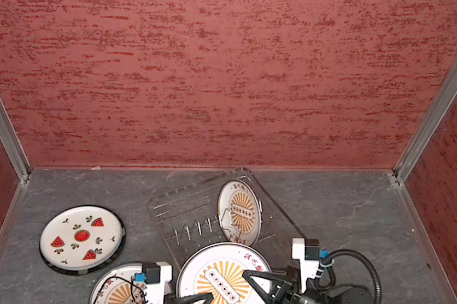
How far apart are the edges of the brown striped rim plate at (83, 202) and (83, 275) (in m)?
0.216
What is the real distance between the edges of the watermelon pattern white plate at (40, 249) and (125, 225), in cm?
22.2
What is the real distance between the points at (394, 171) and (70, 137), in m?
1.038
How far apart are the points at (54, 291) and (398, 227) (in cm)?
94.2
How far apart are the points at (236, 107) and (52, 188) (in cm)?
60.1
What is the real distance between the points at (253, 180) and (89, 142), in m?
0.511
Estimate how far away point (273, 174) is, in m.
1.251
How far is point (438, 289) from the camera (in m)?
1.026
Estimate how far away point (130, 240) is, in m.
1.078
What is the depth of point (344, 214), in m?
1.150
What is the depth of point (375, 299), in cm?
58.0
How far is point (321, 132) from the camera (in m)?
1.172
